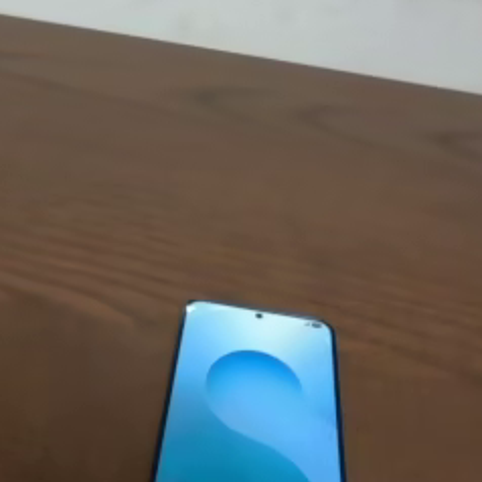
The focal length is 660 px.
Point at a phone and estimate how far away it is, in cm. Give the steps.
Pixel: (252, 442)
Opposite edges: (167, 406), (339, 406)
Span in the image = 339 − 167 = 172 px
Real span ≈ 7.4 cm
Depth = focal length × real span ÷ span in the image = 660 × 7.4 ÷ 172 = 28.4 cm
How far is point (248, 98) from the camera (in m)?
0.543
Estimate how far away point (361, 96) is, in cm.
57.2
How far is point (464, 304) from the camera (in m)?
0.362
